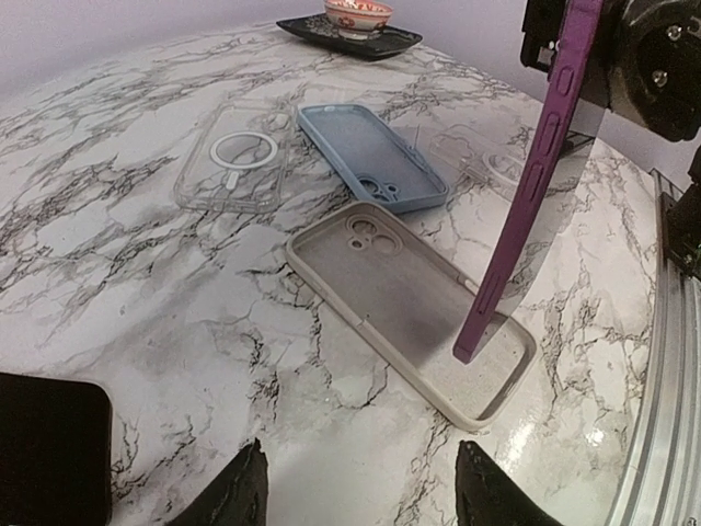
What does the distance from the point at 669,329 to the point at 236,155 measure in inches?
15.88

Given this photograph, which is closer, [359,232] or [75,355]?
[75,355]

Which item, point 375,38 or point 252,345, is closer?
point 252,345

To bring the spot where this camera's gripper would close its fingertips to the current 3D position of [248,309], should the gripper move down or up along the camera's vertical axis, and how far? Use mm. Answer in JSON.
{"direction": "up", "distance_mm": 32}

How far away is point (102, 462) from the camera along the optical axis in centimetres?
11.7

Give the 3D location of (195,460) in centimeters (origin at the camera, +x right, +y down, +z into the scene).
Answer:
(-7.0, 8.2, 13.6)

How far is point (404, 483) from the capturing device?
0.147m

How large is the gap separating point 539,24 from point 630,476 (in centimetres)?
26.0

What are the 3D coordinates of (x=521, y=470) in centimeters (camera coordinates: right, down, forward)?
(8.3, 10.1, 15.6)

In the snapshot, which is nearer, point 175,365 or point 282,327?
point 175,365

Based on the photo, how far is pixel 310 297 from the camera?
0.203m

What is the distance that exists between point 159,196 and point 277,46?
0.370 m

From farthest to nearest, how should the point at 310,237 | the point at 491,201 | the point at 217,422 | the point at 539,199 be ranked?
the point at 491,201, the point at 310,237, the point at 217,422, the point at 539,199

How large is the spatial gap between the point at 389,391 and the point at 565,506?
11.6 cm

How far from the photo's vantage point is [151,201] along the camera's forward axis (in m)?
0.227

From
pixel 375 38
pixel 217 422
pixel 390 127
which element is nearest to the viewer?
pixel 217 422

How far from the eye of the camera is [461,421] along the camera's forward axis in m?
0.165

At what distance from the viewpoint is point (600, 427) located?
0.580 feet

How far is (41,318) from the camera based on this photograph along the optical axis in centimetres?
15.6

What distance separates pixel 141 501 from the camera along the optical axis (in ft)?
0.386

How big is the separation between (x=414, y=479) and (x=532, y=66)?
21.9cm

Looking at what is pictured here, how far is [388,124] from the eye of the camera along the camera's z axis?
0.352m

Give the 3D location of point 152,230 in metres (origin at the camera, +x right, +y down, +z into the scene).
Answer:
(-0.131, -0.026, 0.211)

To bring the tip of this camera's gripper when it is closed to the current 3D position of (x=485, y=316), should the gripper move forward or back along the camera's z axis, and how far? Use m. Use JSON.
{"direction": "forward", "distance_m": 0.029}

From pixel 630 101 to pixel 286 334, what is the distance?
0.611 feet

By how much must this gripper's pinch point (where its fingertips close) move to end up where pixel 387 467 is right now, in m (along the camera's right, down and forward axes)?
(0.013, 0.035, 0.058)

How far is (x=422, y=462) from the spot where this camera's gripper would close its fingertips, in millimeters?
77
